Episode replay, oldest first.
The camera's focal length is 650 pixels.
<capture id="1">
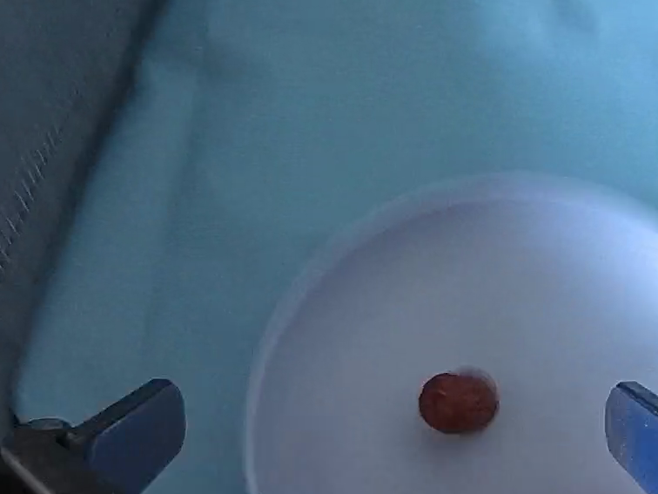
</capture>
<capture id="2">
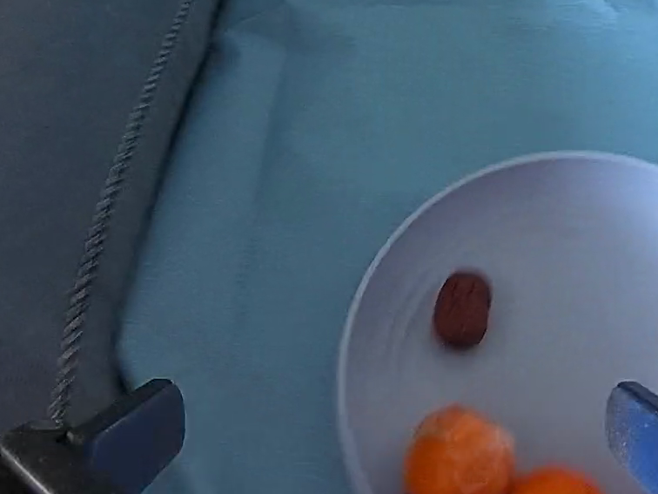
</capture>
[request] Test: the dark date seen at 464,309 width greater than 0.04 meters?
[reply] nope
